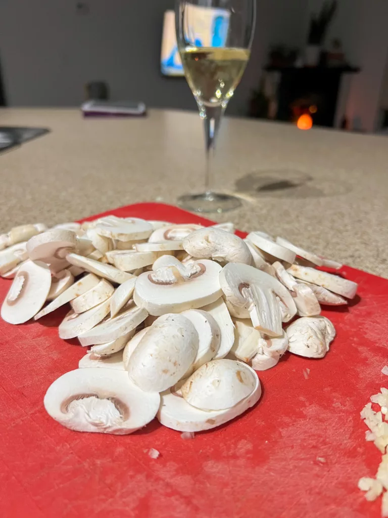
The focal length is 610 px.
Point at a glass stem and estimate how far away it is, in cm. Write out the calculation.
Pixel: (211, 142)
Endpoints: (207, 193), (213, 106)
Size in pixels = √((213 − 207)² + (193 − 106)²) = 87 px
Real size ≈ 7.7 cm
Depth = focal length × real size / size in pixels = 610 × 7.7 / 87 = 54.0 cm
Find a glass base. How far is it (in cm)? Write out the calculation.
Pixel: (209, 202)
Endpoints: (178, 202), (241, 203)
Size in pixels = √((241 − 178)² + (203 − 202)²) = 63 px
Real size ≈ 5.8 cm
Depth = focal length × real size / size in pixels = 610 × 5.8 / 63 = 56.2 cm
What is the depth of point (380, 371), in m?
0.335
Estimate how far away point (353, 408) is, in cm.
31.4
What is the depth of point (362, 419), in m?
0.308
